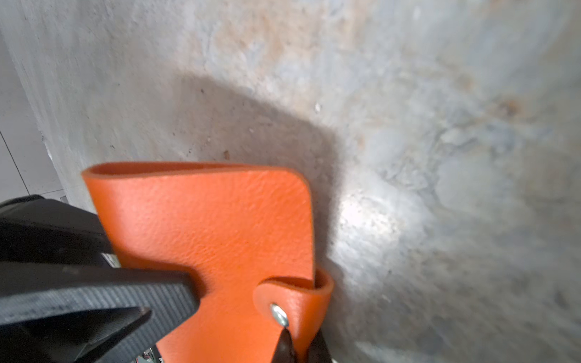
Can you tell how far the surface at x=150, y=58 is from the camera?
4.6 in

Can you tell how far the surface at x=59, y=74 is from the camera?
9.0 in

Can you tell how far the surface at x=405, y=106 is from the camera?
2.1 in

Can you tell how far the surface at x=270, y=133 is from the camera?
3.1 in

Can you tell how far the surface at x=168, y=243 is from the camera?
3.0 in

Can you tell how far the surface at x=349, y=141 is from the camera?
2.5 in

